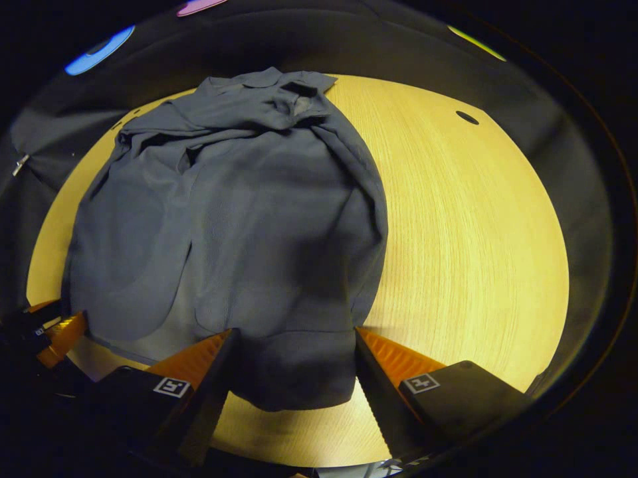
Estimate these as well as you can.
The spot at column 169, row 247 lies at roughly six inches from the camera.
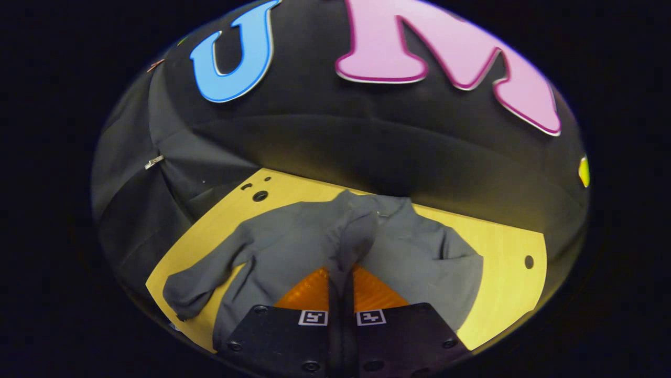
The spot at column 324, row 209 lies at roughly sixteen inches from the camera.
